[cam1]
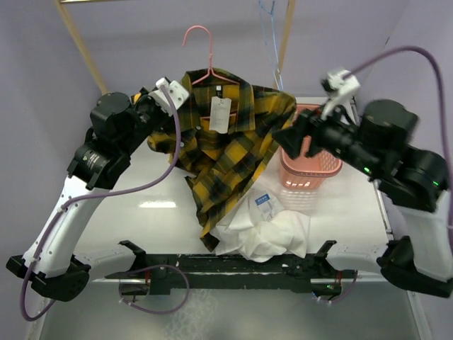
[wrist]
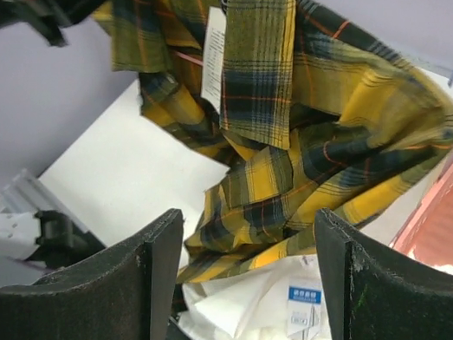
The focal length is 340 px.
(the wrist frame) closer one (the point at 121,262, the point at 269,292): point at 121,262
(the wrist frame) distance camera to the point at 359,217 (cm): 23
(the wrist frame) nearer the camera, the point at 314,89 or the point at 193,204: point at 314,89
